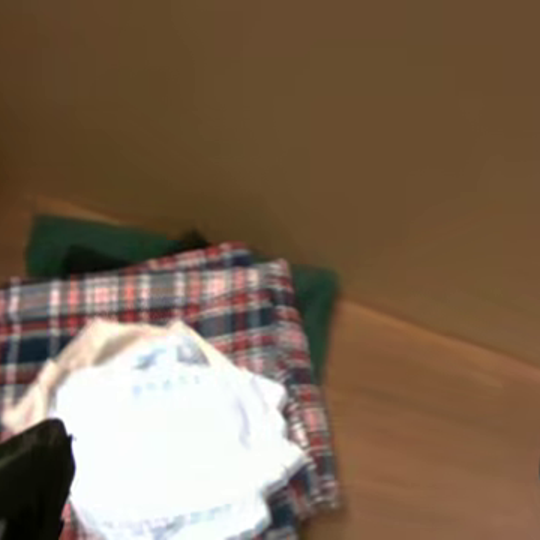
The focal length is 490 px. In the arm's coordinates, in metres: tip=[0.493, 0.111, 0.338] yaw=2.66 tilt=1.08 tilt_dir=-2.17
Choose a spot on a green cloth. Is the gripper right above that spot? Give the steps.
Green cloth: at (128, 245)
Spot straight below the gripper: below the picture
Offset right in the picture ~ -0.113 m
Offset up in the picture ~ 0.262 m
Picture right, in the arm's axes = (cos(yaw), sin(yaw)) = (cos(2.66), sin(2.66)) = (-0.886, 0.463)
Picture up, in the arm's axes = (-sin(yaw), cos(yaw)) = (-0.463, -0.886)
Move = offset right * picture right + offset up * picture up = -0.113 * (-0.886, 0.463) + 0.262 * (-0.463, -0.886) = (-0.021, -0.284) m
Goal = tip + move = (0.493, 0.111) + (-0.021, -0.284) = (0.472, -0.173) m
Length of the move = sqrt((-0.021)**2 + (-0.284)**2) = 0.285 m
Lined up (within 0.02 m)? 0.285 >= 0.02, so no
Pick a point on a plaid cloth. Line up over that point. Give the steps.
Plaid cloth: at (201, 287)
Spot straight below the gripper: below the picture
Offset right in the picture ~ -0.035 m
Offset up in the picture ~ 0.190 m
Picture right, in the arm's axes = (cos(yaw), sin(yaw)) = (cos(2.66), sin(2.66)) = (-0.886, 0.463)
Picture up, in the arm's axes = (-sin(yaw), cos(yaw)) = (-0.463, -0.886)
Move = offset right * picture right + offset up * picture up = -0.035 * (-0.886, 0.463) + 0.190 * (-0.463, -0.886) = (-0.057, -0.185) m
Goal = tip + move = (0.493, 0.111) + (-0.057, -0.185) = (0.436, -0.074) m
Length of the move = sqrt((-0.057)**2 + (-0.185)**2) = 0.194 m
Already lined up (within 0.02 m)? 0.194 >= 0.02, so no
